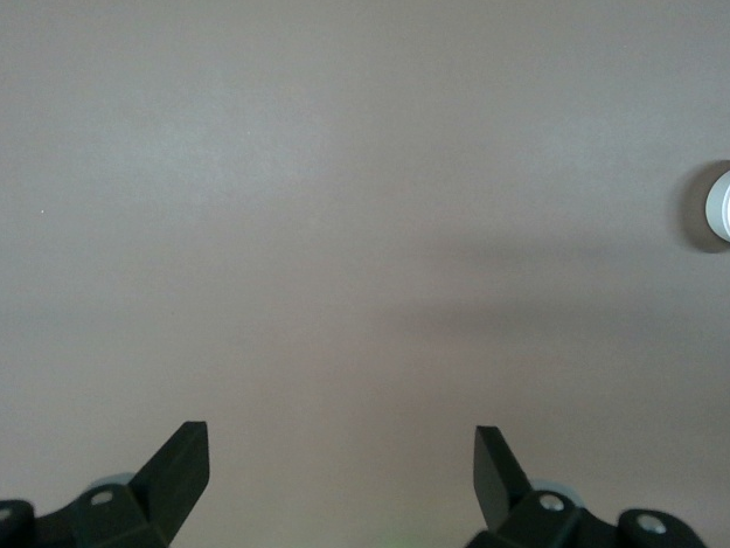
the spot at (352, 210) distance to camera: 23.0in.
the spot at (591, 525) distance to camera: 4.0in.
the spot at (85, 374) distance to camera: 24.5in.
the spot at (91, 420) distance to camera: 24.9in.
the spot at (85, 342) distance to camera: 24.2in.
